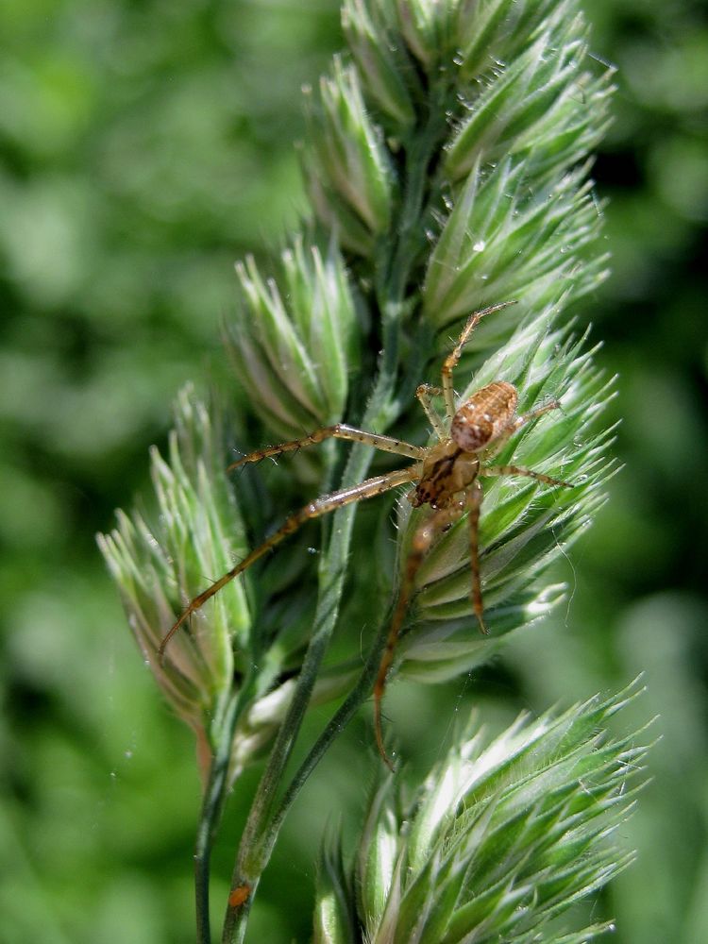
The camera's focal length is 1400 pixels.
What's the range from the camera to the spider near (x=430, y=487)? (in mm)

53

